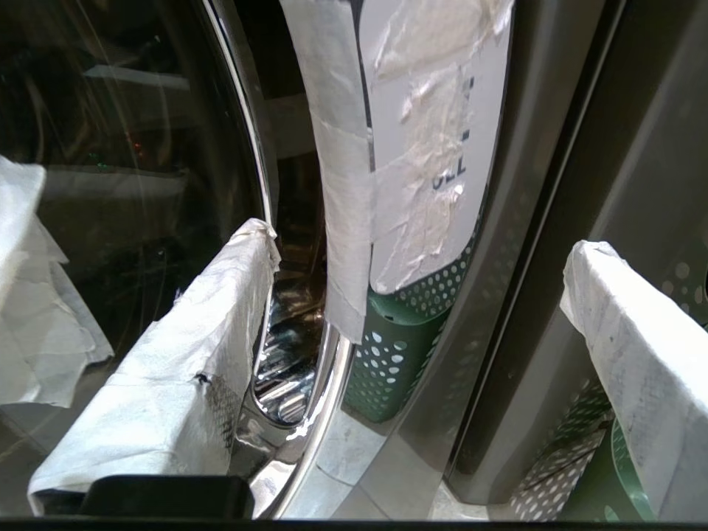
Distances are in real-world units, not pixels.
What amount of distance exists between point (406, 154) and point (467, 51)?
0.03 meters

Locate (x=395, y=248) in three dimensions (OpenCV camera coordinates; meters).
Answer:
(0.012, -0.005, 0.137)

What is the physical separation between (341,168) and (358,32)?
0.03m

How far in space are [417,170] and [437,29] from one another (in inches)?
1.32

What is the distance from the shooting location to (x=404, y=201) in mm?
128

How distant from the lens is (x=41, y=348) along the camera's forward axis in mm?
117

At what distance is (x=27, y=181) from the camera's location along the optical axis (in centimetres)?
9.7

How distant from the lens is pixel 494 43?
0.12 m

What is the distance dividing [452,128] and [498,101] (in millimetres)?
21

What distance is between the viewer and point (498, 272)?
0.701ft

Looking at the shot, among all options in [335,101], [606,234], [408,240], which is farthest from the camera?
[606,234]

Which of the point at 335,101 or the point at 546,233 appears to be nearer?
the point at 335,101

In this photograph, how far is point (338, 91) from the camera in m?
0.10

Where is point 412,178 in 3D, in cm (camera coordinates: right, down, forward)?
(1.5, -2.3, 12.5)

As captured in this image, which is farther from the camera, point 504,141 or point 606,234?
point 606,234

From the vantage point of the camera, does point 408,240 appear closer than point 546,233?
Yes

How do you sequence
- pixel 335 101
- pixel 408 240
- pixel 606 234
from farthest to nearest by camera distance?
pixel 606 234, pixel 408 240, pixel 335 101

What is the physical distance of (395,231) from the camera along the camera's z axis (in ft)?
0.43

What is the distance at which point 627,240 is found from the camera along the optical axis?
0.27 m

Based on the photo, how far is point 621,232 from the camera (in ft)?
0.88

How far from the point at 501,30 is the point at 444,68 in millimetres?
22

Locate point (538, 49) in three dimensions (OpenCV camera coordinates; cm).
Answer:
(5.4, -6.3, 13.8)
